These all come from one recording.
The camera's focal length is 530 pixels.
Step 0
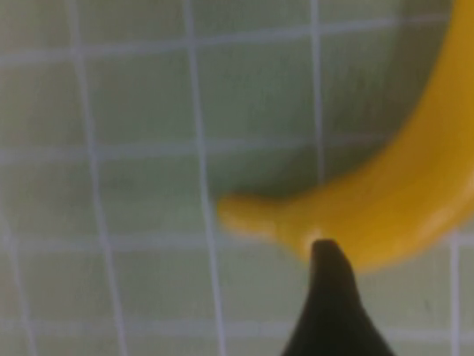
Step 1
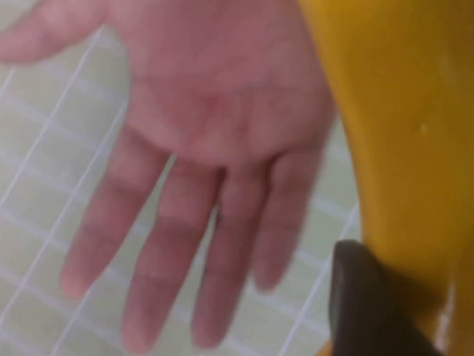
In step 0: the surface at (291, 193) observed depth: 0.199 metres
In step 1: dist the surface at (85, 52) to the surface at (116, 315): 0.210 metres
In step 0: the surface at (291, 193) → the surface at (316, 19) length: 0.062 metres
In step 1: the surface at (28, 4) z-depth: 0.450 metres
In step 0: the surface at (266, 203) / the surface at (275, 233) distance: 0.012 metres
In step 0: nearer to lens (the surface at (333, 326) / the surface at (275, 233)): The surface at (333, 326)
